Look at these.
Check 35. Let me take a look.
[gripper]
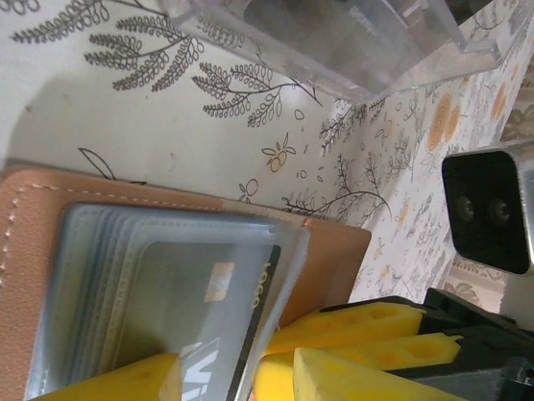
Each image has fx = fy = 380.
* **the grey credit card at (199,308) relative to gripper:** left 1.0 cm, up 1.1 cm and forward 1.0 cm
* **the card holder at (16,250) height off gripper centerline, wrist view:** up 4.0 cm
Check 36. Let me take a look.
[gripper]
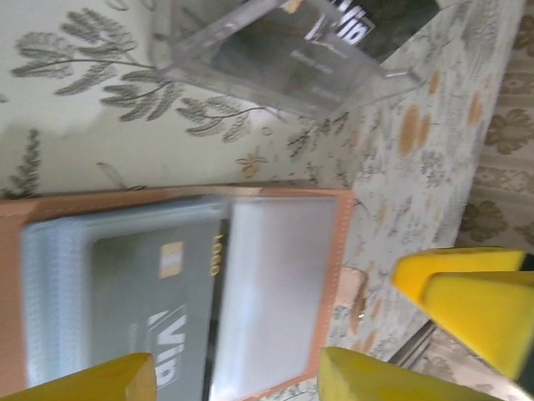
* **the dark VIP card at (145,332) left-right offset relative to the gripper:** left 2.8 cm
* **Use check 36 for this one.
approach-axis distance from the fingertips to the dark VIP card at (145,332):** 2.2 cm
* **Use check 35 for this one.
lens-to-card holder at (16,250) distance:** 6.6 cm
